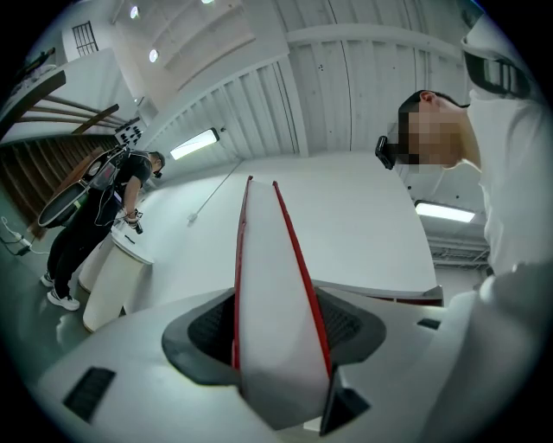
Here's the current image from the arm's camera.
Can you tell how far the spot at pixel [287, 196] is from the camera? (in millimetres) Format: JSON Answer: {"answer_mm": 1110}
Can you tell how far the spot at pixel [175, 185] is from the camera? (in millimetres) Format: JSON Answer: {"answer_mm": 2466}
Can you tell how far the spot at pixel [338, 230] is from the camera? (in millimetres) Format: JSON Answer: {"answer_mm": 773}
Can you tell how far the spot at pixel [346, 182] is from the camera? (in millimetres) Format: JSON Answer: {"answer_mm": 1024}
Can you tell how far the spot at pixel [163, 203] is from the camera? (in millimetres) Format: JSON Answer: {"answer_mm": 2028}
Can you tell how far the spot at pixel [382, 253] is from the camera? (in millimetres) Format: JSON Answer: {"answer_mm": 593}
